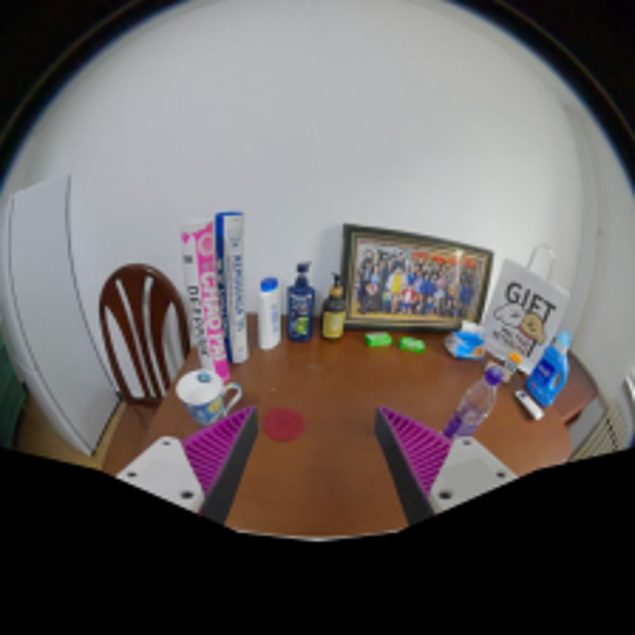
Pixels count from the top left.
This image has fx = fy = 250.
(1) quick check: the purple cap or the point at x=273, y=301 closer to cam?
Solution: the purple cap
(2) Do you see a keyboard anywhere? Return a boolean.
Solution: false
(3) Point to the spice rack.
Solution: There isn't a spice rack in this view.
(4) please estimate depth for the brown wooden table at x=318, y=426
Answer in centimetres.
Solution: about 49.2 cm
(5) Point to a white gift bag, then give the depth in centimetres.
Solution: x=528, y=310, 62.0 cm
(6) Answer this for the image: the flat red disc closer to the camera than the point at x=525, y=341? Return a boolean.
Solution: true
